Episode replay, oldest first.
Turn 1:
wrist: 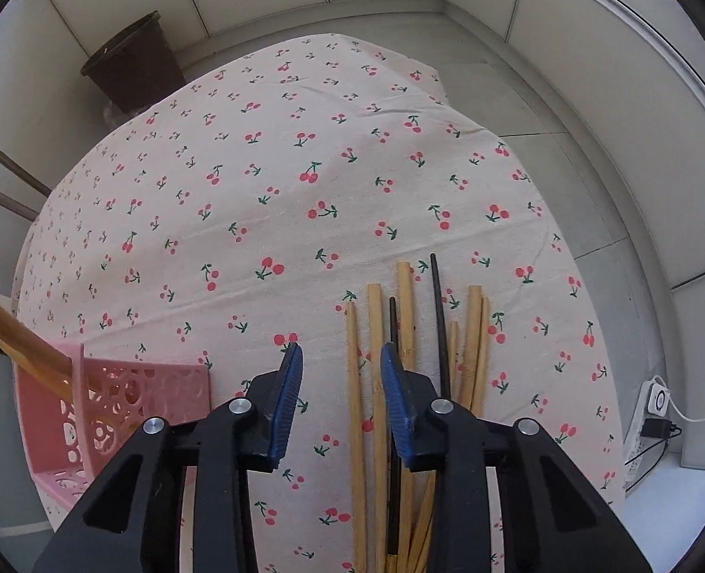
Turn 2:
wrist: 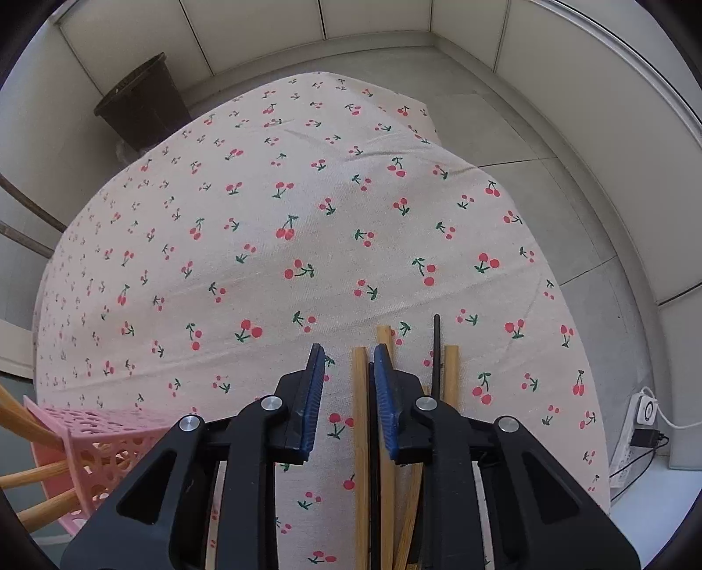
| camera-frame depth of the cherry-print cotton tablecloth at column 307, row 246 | 16.0 cm. |
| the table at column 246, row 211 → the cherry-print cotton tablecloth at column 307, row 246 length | 5.6 cm. |
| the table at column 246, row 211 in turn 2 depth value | 17.2 cm. |
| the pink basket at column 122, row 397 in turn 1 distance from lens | 8.0 cm. |
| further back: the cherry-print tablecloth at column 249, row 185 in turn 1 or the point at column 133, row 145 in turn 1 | The point at column 133, row 145 in turn 1. |
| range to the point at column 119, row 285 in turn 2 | 16.6 cm. |
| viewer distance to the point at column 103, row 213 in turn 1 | 18.9 cm. |
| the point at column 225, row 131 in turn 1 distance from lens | 19.9 cm. |
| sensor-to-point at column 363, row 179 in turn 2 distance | 17.0 cm. |
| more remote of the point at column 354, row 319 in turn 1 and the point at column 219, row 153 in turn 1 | The point at column 219, row 153 in turn 1. |
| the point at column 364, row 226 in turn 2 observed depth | 16.4 cm. |
